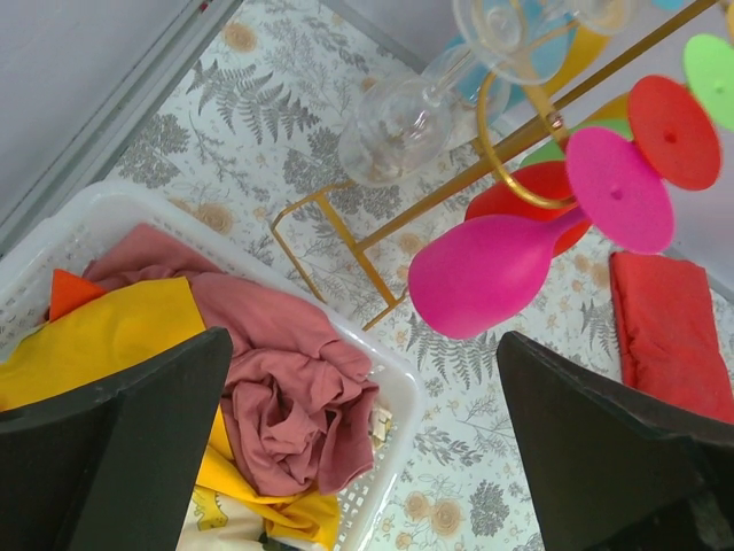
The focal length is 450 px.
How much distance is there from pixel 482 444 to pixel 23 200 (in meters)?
0.566

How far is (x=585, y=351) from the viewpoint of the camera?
64.4 centimetres

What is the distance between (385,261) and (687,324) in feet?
1.670

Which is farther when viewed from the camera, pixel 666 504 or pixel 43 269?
pixel 43 269

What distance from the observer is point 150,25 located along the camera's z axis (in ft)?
1.603

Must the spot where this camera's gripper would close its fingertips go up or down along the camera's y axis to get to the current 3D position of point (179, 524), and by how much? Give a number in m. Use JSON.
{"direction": "down", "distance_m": 0.043}

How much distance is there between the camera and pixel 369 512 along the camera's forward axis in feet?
1.241

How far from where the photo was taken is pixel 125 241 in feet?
1.243

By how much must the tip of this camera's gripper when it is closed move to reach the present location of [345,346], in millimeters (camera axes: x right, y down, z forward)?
(-17, 39, 247)

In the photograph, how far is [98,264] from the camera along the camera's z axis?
37.4 centimetres

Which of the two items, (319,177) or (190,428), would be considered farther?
(319,177)

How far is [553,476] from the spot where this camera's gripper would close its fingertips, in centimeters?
7.1

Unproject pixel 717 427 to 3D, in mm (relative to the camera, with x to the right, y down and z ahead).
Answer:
(56, 24, 71)

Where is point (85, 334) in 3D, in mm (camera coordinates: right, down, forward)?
(-212, 40, 329)

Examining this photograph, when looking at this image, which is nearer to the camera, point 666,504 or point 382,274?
point 666,504

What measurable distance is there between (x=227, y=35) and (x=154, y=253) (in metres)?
0.318

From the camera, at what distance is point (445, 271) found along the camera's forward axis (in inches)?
12.34

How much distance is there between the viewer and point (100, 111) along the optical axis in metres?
0.472

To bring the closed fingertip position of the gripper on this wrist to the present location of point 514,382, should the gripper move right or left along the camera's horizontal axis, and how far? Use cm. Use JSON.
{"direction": "right", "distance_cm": 4.7}

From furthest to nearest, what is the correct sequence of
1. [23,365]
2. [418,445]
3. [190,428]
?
[418,445], [23,365], [190,428]

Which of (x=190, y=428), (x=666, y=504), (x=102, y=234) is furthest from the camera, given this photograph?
(x=102, y=234)

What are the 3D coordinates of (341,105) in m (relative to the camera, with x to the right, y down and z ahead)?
(-0.037, -0.229, 0.577)

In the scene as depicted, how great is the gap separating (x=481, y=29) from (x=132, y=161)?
398 mm

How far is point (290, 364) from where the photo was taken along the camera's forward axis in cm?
37.3

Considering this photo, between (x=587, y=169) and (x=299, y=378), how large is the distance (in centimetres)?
26.6

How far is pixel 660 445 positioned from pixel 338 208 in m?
0.498

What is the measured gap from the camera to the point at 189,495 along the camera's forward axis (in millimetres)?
118
